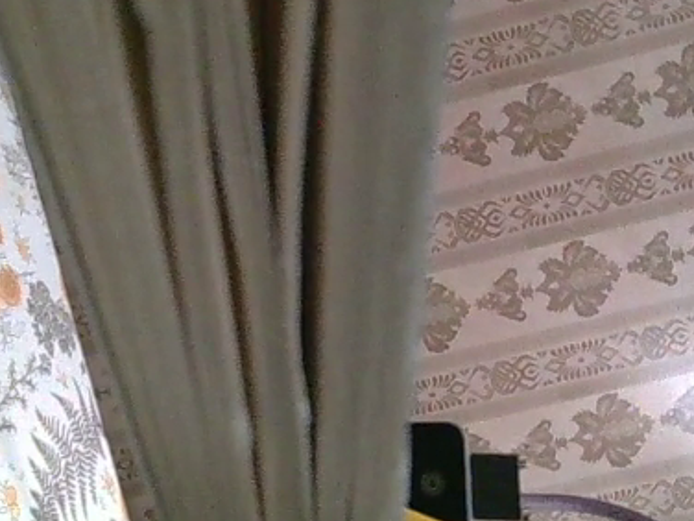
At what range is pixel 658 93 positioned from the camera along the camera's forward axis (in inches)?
25.17

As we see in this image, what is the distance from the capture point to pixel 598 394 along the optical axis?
0.660 meters

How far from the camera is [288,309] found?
0.158ft

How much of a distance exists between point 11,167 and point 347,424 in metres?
0.558

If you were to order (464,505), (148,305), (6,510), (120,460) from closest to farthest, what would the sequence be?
(148,305) < (464,505) < (6,510) < (120,460)

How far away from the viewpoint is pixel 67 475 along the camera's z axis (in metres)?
0.507

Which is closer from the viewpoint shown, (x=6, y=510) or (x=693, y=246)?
(x=6, y=510)

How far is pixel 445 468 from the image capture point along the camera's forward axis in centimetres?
24.8

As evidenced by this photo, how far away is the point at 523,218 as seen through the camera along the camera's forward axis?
0.647m

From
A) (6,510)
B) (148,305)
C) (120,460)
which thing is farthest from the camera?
(120,460)

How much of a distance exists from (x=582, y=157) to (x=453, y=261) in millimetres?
143

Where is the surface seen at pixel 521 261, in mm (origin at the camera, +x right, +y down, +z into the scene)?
(153, 1, 650)

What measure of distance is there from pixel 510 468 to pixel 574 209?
43.6 centimetres

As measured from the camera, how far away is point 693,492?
668 mm

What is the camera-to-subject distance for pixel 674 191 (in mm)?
646

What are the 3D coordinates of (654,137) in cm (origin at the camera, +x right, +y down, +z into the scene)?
(26.5, -10.6, 64.2)

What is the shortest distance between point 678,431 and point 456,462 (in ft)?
1.629

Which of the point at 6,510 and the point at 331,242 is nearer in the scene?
the point at 331,242

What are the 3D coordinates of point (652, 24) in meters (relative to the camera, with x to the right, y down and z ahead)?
(0.261, -0.201, 0.635)

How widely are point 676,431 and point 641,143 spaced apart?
25.9 cm

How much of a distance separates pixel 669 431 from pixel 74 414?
515mm

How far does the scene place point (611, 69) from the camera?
637 millimetres
